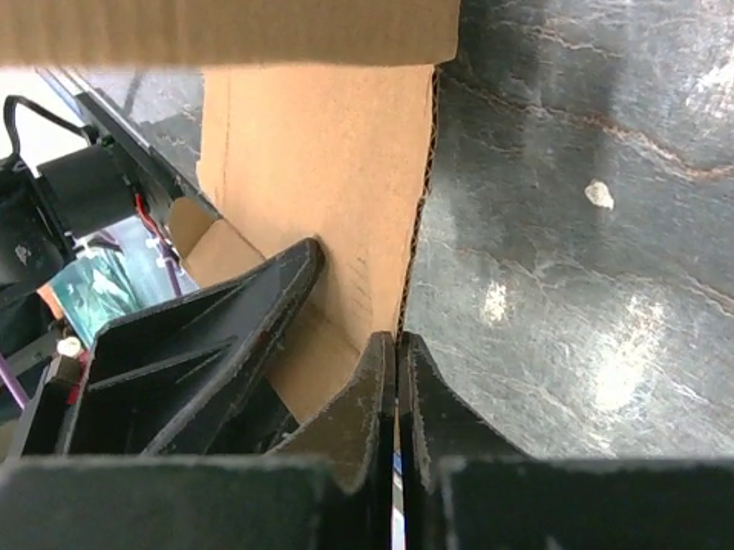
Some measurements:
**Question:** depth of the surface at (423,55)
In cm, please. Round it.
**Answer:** 12 cm

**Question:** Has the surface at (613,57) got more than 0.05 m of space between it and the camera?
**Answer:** yes

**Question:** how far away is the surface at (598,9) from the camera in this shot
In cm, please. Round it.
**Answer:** 11 cm

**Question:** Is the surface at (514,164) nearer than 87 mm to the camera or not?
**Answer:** no

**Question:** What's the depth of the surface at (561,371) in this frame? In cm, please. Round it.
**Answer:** 17 cm

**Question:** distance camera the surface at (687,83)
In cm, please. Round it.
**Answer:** 10 cm

